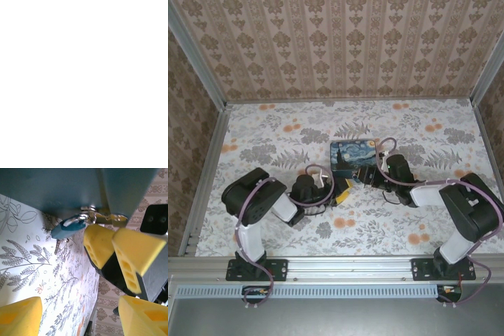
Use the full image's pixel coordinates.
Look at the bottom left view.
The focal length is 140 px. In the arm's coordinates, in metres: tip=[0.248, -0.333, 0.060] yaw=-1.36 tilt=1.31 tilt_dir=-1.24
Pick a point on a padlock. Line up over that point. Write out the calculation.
Padlock: pixel (67, 228)
Where the gripper would land: (23, 292)
Gap right in the picture ≈ 0.037 m
Gap up in the picture ≈ 0.044 m
Picture right, in the arm's axes = (cos(yaw), sin(yaw)) = (cos(-1.36), sin(-1.36)) = (0.209, -0.978)
Picture up, in the arm's axes = (-sin(yaw), cos(yaw)) = (0.978, 0.209)
Move = gap right × picture right + gap up × picture up = 0.037 × (0.209, -0.978) + 0.044 × (0.978, 0.209) = (0.051, -0.027) m
Goal = tip + move = (0.248, -0.333) + (0.051, -0.027) = (0.299, -0.360) m
Distance to move = √(0.051² + (-0.027)²) = 0.058 m
Lined up before the move (within 0.02 m)? 0.058 ≥ 0.02, so no
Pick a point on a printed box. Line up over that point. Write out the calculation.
Printed box: pixel (70, 189)
Where the gripper would land: (23, 292)
Gap right in the picture ≈ 0.000 m
Gap up in the picture ≈ 0.072 m
Picture right, in the arm's axes = (cos(yaw), sin(yaw)) = (cos(-1.36), sin(-1.36)) = (0.209, -0.978)
Picture up, in the arm's axes = (-sin(yaw), cos(yaw)) = (0.978, 0.209)
Move = gap right × picture right + gap up × picture up = 0.000 × (0.209, -0.978) + 0.072 × (0.978, 0.209) = (0.070, 0.015) m
Goal = tip + move = (0.248, -0.333) + (0.070, 0.015) = (0.318, -0.318) m
Distance to move = √(0.070² + 0.015²) = 0.072 m
Lined up before the move (within 0.02 m)? 0.072 ≥ 0.02, so no
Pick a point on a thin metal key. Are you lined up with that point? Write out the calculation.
Thin metal key: pixel (56, 246)
Where the gripper would land: (23, 292)
Gap right in the picture ≈ 0.063 m
Gap up in the picture ≈ 0.019 m
Picture right, in the arm's axes = (cos(yaw), sin(yaw)) = (cos(-1.36), sin(-1.36)) = (0.209, -0.978)
Picture up, in the arm's axes = (-sin(yaw), cos(yaw)) = (0.978, 0.209)
Move = gap right × picture right + gap up × picture up = 0.063 × (0.209, -0.978) + 0.019 × (0.978, 0.209) = (0.032, -0.058) m
Goal = tip + move = (0.248, -0.333) + (0.032, -0.058) = (0.280, -0.391) m
Distance to move = √(0.032² + (-0.058)²) = 0.066 m
Lined up (within 0.02 m)? 0.066 ≥ 0.02, so no
